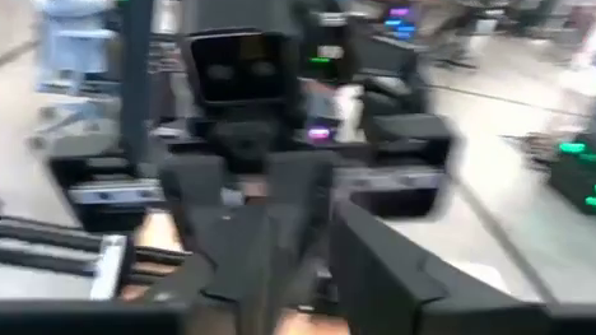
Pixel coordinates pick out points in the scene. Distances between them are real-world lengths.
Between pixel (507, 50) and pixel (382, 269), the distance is 713 centimeters.
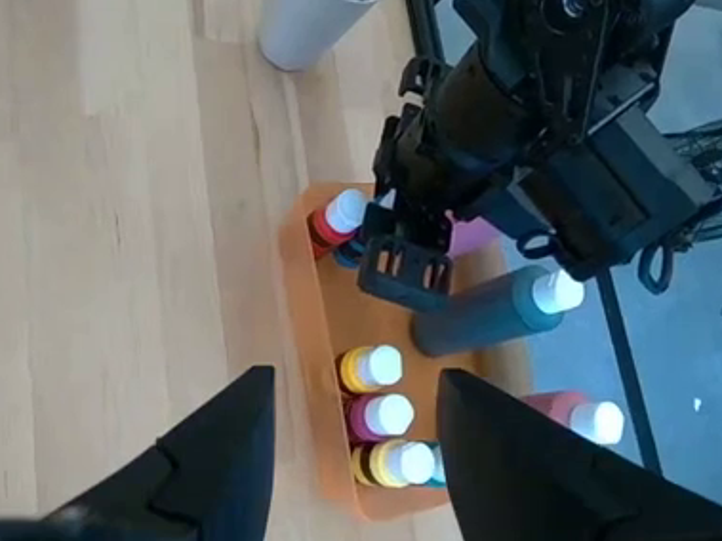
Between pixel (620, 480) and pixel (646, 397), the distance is 208 centimeters.
